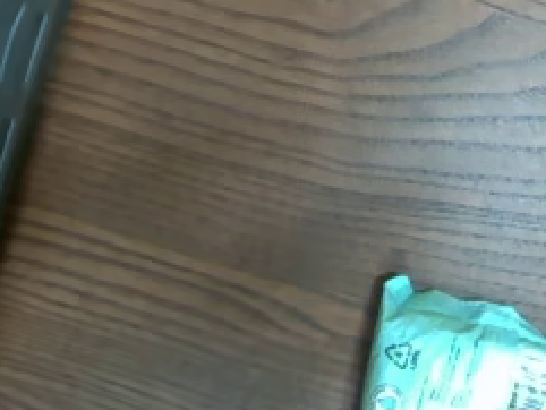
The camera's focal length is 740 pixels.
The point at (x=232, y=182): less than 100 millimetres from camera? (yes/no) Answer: no
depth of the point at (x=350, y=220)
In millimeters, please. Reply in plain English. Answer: About 282 millimetres from the camera.
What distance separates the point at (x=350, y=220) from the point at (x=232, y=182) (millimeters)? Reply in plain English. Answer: Roughly 48 millimetres in a straight line.
